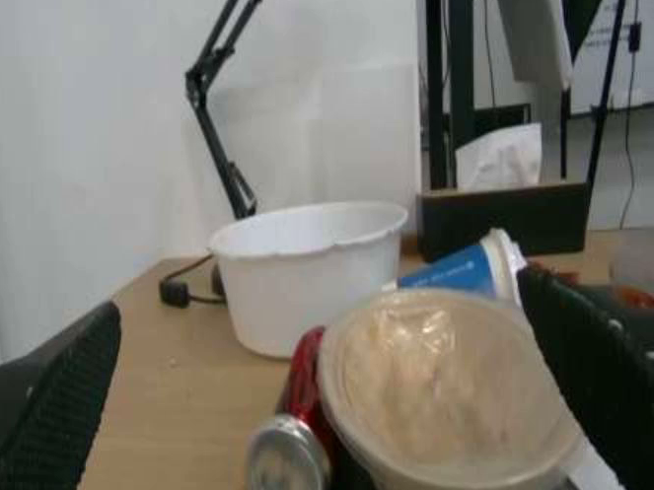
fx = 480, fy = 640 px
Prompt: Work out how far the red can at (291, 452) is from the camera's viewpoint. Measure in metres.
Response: 0.268 m

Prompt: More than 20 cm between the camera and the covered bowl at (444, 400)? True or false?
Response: true

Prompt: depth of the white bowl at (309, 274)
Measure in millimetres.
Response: 447 mm

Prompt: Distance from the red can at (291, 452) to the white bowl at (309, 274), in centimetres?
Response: 19.1 cm

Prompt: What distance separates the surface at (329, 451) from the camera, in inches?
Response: 11.0 in

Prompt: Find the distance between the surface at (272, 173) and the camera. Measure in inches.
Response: 33.8 in

